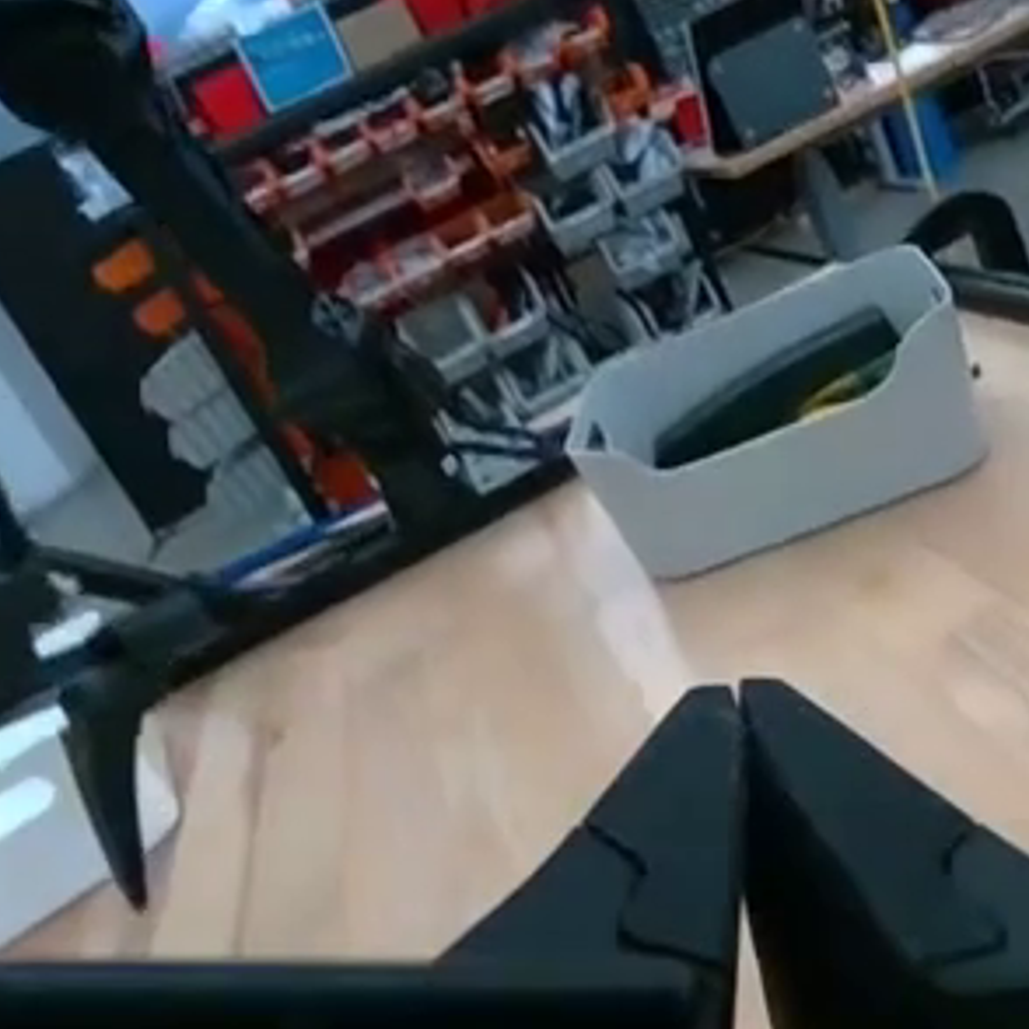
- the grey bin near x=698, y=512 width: 0.184 m
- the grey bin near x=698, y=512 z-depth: 0.540 m
